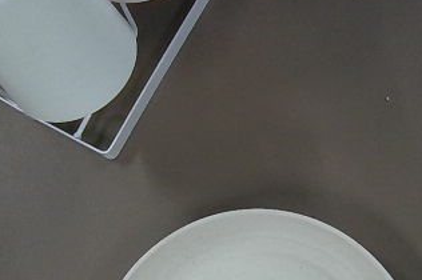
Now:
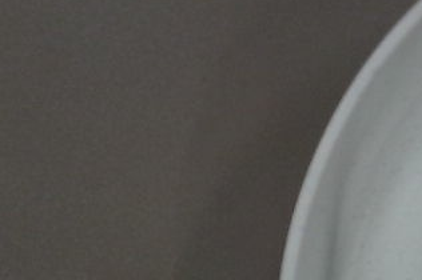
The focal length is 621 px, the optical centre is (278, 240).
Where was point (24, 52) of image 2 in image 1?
out of view
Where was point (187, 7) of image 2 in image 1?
out of view
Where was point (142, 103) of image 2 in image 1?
out of view
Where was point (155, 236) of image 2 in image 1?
out of view
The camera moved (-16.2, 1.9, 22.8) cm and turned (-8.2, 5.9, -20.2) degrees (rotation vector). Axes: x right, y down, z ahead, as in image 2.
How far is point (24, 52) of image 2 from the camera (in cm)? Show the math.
In image 1: out of view, so can't triangulate
Depth by eye ≈ 15.8 cm
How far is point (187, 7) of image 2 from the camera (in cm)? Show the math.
In image 1: out of view, so can't triangulate
Depth by eye ≈ 15.9 cm
